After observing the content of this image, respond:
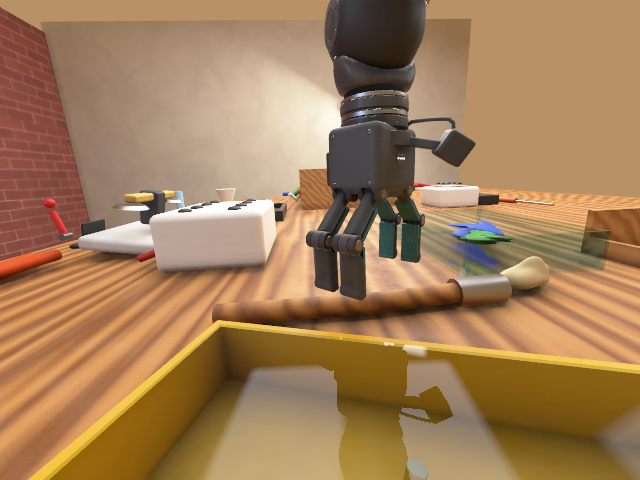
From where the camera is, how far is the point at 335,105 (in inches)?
126.75

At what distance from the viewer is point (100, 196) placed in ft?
10.672

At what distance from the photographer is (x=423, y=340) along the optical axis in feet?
0.968

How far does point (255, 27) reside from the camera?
9.772ft

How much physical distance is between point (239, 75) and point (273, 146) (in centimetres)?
84.4

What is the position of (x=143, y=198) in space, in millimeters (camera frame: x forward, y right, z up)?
(695, -455, 107)

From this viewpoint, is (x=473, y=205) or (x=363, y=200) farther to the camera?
(x=473, y=205)

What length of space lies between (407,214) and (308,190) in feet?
3.950

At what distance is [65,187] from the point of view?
9.808 feet

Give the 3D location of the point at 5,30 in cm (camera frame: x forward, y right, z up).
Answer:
(245.7, -286.5, 190.9)

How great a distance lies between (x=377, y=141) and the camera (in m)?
0.220

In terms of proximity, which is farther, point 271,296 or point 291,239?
point 291,239

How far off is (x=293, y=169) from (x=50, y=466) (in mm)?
3381

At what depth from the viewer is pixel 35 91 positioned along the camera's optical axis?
2.708m

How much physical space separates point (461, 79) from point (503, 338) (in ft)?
12.822

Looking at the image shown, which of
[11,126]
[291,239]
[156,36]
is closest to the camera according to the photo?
[291,239]

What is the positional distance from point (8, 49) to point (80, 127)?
769mm

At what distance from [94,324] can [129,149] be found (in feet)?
11.806

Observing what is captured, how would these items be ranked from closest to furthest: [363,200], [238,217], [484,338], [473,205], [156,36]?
[363,200]
[484,338]
[238,217]
[473,205]
[156,36]

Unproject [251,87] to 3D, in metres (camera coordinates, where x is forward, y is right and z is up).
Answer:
(3.109, -0.790, 1.758)

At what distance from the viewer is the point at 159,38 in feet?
9.629

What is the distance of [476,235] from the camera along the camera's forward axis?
534 mm

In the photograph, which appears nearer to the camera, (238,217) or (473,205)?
(238,217)
